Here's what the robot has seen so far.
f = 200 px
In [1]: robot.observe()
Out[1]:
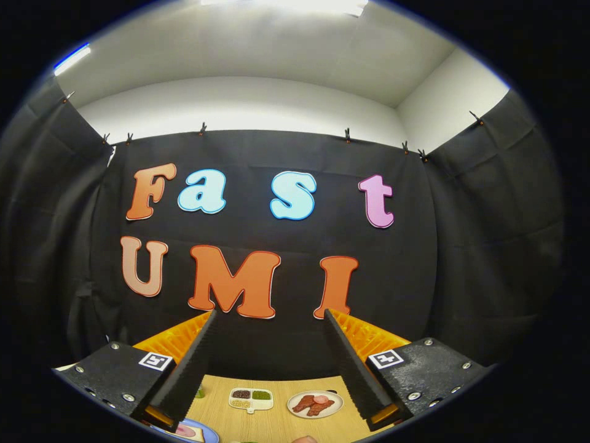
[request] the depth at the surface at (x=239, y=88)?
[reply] The camera is 1.457 m from the surface at (x=239, y=88).
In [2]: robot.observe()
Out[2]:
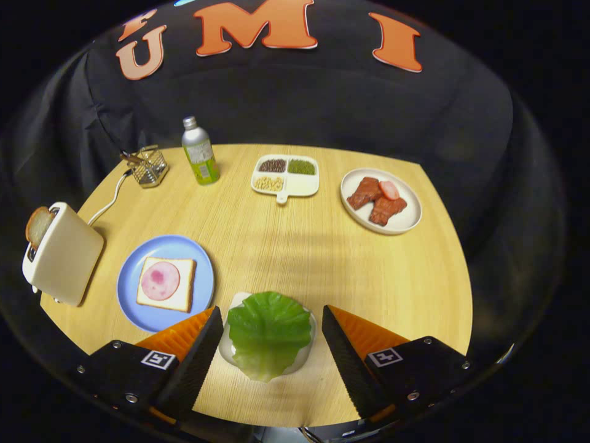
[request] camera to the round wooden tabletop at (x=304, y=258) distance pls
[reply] 0.349 m from the camera.
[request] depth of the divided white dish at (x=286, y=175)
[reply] About 0.479 m.
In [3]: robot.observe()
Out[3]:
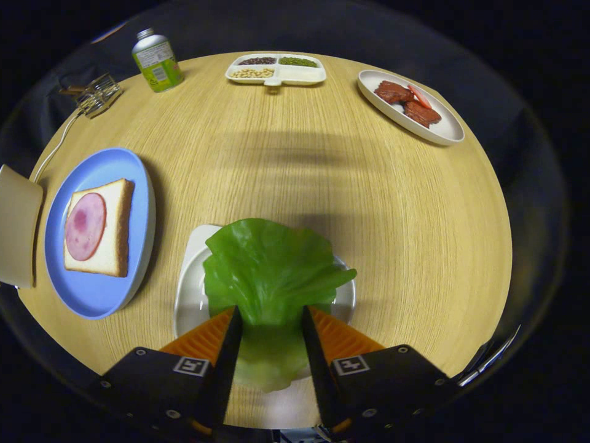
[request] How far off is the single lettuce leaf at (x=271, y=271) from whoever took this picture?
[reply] About 0.137 m from the camera.
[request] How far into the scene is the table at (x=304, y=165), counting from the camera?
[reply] Maybe 0.191 m.
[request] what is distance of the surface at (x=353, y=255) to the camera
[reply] Its depth is about 0.169 m.
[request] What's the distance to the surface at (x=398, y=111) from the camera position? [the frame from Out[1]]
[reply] I'd estimate 1.801 m.
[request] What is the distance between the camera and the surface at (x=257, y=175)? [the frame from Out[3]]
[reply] Roughly 0.185 m from the viewpoint.
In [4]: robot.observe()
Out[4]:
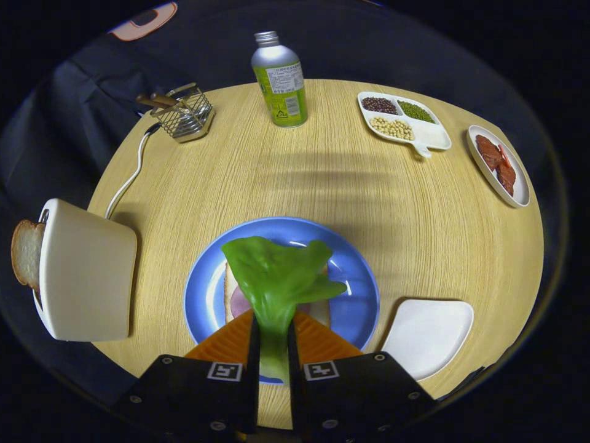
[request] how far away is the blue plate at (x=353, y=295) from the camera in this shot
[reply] Estimated at 0.191 m.
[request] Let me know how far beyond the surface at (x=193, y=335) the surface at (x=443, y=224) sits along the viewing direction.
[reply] Looks like 0.045 m.
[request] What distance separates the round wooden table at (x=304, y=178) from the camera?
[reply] 0.265 m.
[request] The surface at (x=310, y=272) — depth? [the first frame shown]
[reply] Maybe 0.719 m.
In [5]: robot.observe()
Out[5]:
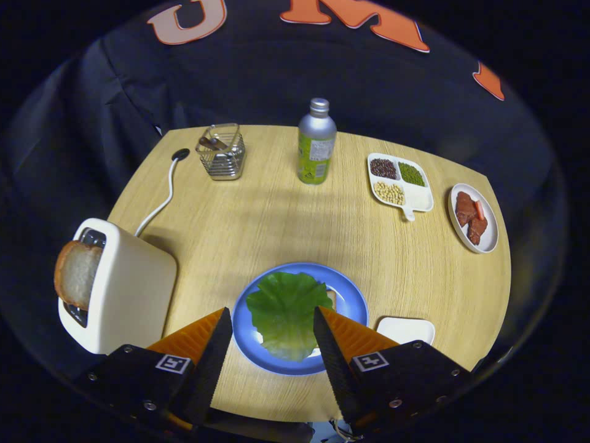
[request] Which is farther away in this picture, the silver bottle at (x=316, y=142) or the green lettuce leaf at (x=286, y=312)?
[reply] The silver bottle, by depth.
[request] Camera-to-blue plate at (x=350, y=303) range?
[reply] Estimated at 0.288 m.
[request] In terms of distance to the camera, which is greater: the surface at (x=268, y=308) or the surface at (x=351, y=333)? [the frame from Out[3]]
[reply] the surface at (x=268, y=308)
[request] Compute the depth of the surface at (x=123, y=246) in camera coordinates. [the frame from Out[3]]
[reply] It's roughly 0.136 m from the lens.
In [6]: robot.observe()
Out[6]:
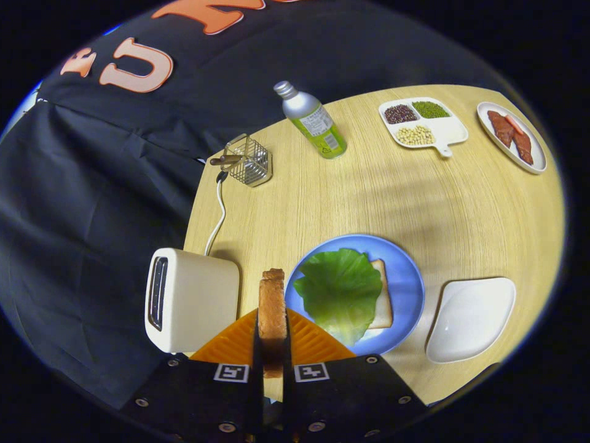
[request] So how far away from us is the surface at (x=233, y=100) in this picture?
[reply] The camera is 0.567 m from the surface at (x=233, y=100).
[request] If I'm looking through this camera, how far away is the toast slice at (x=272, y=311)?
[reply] 0.109 m.
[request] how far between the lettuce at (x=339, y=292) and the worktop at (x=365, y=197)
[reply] Just about 0.182 m.
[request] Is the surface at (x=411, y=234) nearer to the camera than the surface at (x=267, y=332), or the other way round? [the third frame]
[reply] That would be the surface at (x=267, y=332).
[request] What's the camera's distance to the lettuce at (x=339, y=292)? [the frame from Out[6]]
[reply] 0.259 m.
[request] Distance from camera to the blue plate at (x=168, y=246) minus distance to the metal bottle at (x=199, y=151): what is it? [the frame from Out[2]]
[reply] -0.056 m.
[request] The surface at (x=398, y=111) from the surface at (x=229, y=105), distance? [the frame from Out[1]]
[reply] 1.863 m
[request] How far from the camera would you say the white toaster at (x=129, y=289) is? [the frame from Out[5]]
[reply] 0.185 m.
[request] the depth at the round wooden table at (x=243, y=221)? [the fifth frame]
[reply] I'd say 0.379 m.
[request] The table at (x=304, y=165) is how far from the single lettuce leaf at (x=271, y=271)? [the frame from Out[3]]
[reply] Approximately 0.118 m.
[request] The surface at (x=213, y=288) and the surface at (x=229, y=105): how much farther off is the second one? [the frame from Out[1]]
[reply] About 0.694 m.
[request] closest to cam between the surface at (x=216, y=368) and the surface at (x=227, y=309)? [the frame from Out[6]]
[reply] It looks like the surface at (x=216, y=368) is nearer.
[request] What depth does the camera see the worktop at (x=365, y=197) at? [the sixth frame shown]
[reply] Somewhere near 0.327 m.
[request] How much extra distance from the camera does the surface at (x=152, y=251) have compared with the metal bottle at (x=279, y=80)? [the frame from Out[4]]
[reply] It's 0.049 m farther away.
